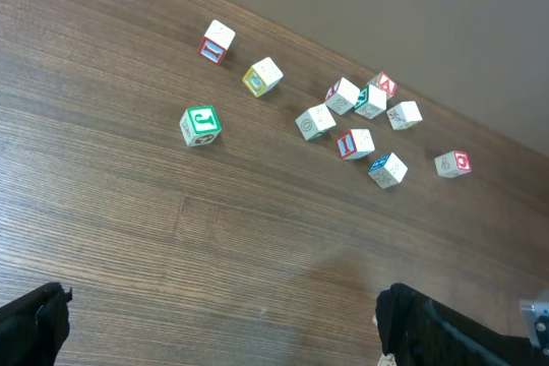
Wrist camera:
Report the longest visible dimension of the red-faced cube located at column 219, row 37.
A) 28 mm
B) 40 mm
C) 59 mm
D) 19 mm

B

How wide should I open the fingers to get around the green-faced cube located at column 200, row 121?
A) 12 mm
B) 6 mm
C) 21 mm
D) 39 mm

D

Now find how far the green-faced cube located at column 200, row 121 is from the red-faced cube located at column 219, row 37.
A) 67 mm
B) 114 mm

B

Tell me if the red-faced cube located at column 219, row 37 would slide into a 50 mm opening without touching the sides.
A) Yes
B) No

A

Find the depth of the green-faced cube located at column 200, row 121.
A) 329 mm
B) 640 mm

A

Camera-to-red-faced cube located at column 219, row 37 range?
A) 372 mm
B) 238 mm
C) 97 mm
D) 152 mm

A

